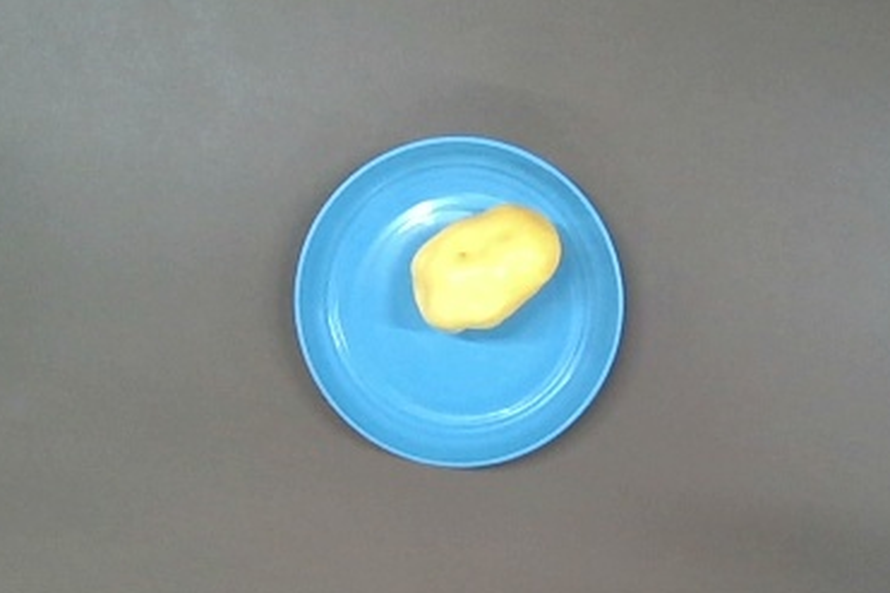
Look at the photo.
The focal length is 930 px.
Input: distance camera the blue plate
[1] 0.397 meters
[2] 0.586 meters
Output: 2
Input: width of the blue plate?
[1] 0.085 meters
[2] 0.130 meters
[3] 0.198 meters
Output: 3
